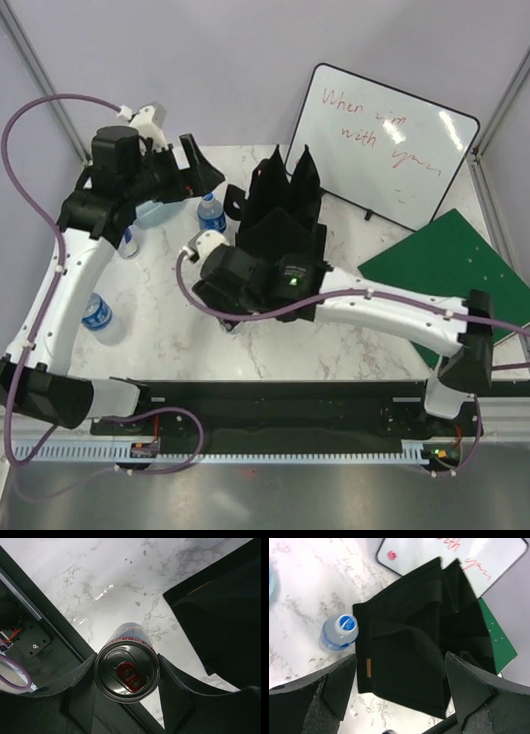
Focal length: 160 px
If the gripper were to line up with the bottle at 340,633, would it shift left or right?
left
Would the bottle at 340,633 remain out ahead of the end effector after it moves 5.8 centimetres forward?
yes
